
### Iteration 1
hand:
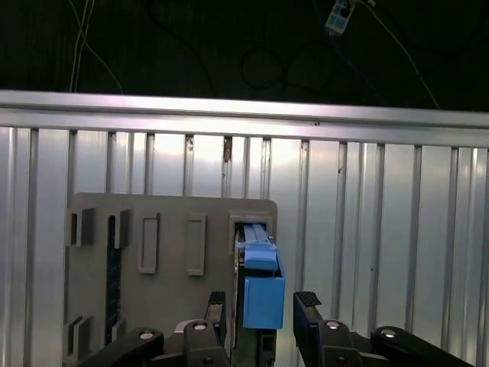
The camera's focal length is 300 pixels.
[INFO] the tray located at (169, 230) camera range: 30.4 cm.
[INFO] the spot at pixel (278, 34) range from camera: 114.5 cm.
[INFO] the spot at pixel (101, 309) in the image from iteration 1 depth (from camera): 30.4 cm.

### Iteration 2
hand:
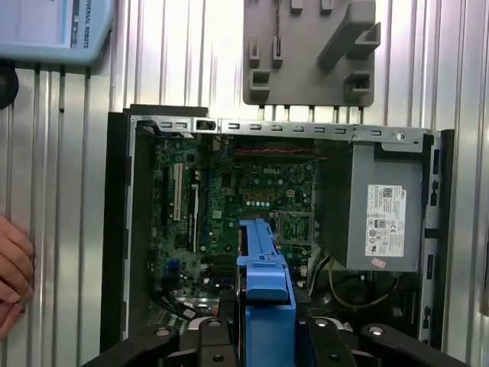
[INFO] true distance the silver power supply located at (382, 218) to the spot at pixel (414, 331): 12.9 cm.
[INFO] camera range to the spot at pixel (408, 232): 32.9 cm.
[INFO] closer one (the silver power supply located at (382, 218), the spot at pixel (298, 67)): The silver power supply located at (382, 218).
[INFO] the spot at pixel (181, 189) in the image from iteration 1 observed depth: 31.3 cm.
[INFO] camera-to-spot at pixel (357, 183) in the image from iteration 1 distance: 31.8 cm.
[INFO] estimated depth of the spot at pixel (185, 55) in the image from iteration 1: 114.7 cm.
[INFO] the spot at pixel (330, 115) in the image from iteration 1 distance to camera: 31.4 cm.
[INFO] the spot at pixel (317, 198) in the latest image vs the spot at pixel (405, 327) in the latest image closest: The spot at pixel (405, 327) in the latest image.
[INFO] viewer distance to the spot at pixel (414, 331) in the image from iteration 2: 32.9 cm.
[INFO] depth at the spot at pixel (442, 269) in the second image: 31.8 cm.
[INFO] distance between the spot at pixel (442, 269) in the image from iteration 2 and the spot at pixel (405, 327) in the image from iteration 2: 7.7 cm.
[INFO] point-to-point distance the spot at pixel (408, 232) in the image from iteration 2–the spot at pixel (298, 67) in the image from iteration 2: 29.5 cm.
